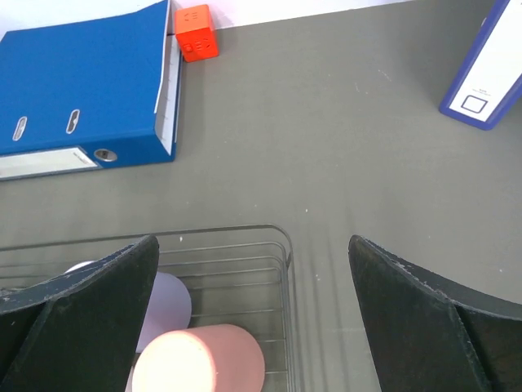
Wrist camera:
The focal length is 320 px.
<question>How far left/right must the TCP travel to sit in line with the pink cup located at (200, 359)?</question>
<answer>3.8 centimetres to the left</answer>
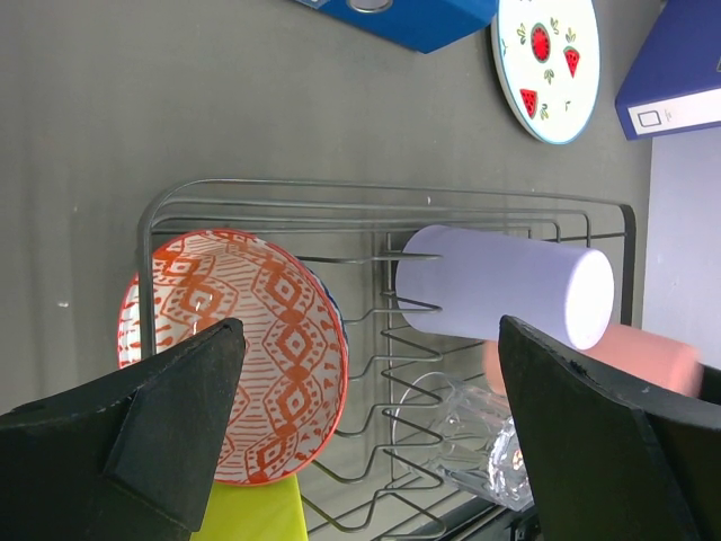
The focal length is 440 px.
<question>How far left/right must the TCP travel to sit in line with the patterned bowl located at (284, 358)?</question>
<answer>4.6 centimetres to the left</answer>
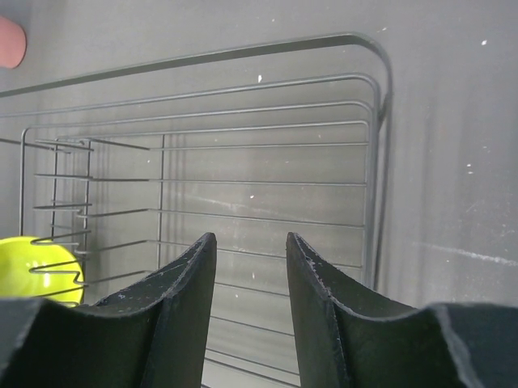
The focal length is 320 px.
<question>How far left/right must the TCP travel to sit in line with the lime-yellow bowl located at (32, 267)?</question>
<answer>23.5 centimetres to the left</answer>
